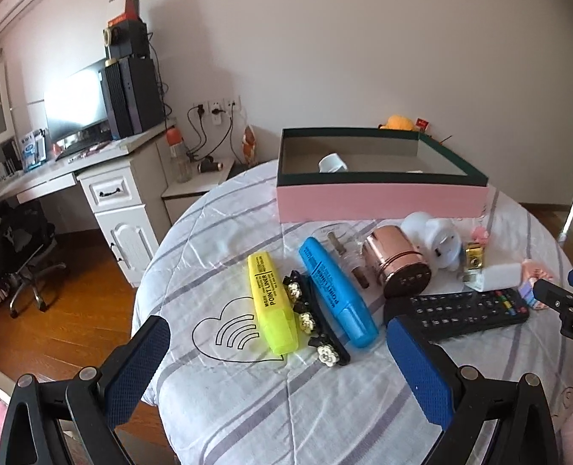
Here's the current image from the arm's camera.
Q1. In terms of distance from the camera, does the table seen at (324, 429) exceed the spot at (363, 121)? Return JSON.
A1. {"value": false}

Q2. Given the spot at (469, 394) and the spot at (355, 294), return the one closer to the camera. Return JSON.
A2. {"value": "spot at (469, 394)"}

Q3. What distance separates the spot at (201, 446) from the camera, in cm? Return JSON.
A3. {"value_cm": 11.4}

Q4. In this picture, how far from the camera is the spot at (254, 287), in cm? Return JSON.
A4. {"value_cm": 20.4}

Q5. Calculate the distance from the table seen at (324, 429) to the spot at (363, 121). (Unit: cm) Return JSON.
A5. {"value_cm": 145.6}

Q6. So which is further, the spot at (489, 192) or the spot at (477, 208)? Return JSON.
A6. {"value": "spot at (489, 192)"}

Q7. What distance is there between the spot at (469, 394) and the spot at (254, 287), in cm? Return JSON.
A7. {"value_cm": 17.2}

